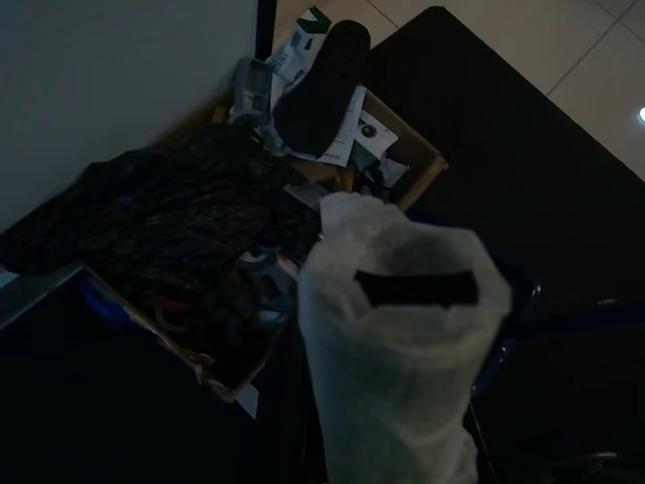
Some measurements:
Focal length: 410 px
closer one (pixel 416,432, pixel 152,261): pixel 416,432
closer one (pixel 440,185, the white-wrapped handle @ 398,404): the white-wrapped handle @ 398,404
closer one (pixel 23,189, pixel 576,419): pixel 23,189
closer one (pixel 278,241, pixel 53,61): pixel 53,61
